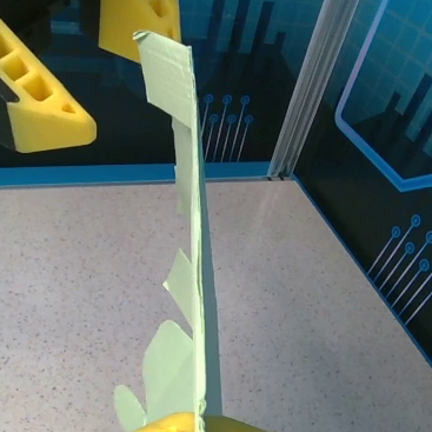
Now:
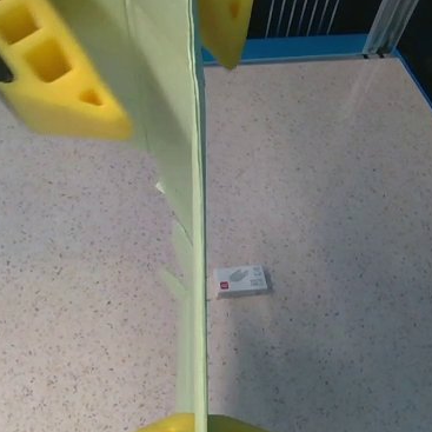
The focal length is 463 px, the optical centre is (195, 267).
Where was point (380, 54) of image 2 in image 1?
[281, 177]
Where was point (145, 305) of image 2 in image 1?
[88, 389]
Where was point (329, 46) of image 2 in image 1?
[239, 170]
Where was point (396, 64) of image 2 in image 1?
[293, 185]
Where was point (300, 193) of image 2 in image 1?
[222, 288]
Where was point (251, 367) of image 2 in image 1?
out of view
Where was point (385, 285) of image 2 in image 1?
[298, 363]
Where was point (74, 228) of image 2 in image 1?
[20, 322]
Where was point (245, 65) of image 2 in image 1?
[171, 184]
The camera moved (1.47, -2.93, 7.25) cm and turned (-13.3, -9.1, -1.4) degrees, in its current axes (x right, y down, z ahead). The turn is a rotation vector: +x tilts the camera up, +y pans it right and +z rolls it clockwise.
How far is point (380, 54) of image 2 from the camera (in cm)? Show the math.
Match in image 1: (281, 177)
Lens distortion: small
Without the rotation = (281, 177) rotated by (13.3, 9.1, 1.4) degrees = (375, 54)
Parallax in x = 375 - 380 = -5 px, too small to triangulate
Depth by eye ~ 79.7 cm
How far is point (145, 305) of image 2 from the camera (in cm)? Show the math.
Match in image 1: (88, 389)
Lens distortion: small
Without the rotation = (88, 389) rotated by (13.3, 9.1, 1.4) degrees = (164, 276)
Parallax in y = 276 - 305 = -29 px
Pixels from centre = 276 - 267 = 9 px
Depth = (focal length * move down - pixels from centre * move ahead) / parallax = (463 * (-2.93) - 9 * 7.25) / (-29) = (-1356.59 - 65.25) / (-29) = -1421.84 / (-29) = 49.0 cm
